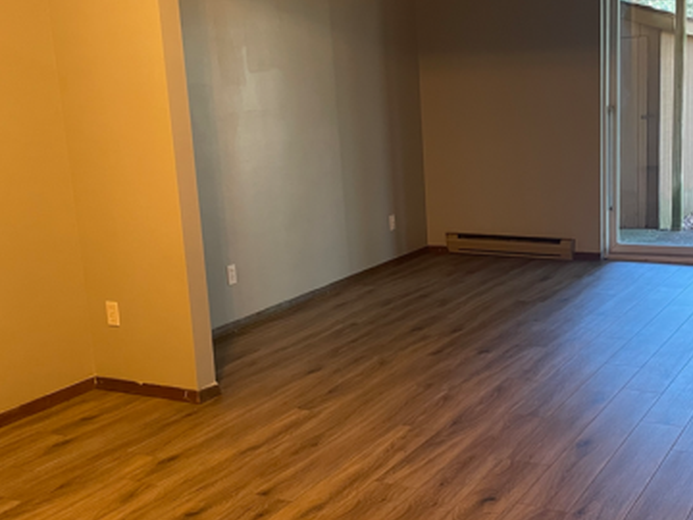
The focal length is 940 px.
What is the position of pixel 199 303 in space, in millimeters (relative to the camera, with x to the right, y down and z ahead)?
(-642, 192, 4189)

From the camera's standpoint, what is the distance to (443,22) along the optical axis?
23.6 ft

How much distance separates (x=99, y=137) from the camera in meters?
4.19

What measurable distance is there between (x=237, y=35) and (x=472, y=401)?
101 inches

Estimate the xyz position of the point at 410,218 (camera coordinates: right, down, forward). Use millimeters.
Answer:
(503, -320, 7312)

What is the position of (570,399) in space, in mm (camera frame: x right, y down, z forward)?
(940, 585, 3887)

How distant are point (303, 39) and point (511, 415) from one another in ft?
10.0

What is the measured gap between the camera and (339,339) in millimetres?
5095

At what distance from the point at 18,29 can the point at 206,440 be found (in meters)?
1.86

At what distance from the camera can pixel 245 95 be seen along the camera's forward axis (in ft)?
17.7

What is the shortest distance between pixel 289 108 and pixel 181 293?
2.01 m

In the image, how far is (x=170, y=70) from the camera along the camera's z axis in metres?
3.98

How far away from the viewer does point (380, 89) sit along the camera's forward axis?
22.3 ft

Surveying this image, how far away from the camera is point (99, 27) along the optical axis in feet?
13.3

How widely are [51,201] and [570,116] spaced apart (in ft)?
13.0

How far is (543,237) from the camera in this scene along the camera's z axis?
7078 mm

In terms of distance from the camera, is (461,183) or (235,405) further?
(461,183)

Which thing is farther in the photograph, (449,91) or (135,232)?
(449,91)

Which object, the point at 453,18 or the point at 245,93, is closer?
the point at 245,93

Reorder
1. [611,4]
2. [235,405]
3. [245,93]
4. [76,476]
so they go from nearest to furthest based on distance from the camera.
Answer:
[76,476], [235,405], [245,93], [611,4]

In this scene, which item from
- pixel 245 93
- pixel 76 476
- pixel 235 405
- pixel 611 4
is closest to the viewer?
pixel 76 476

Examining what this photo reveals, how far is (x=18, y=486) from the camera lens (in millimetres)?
3401

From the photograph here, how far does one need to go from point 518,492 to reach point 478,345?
1.80 metres
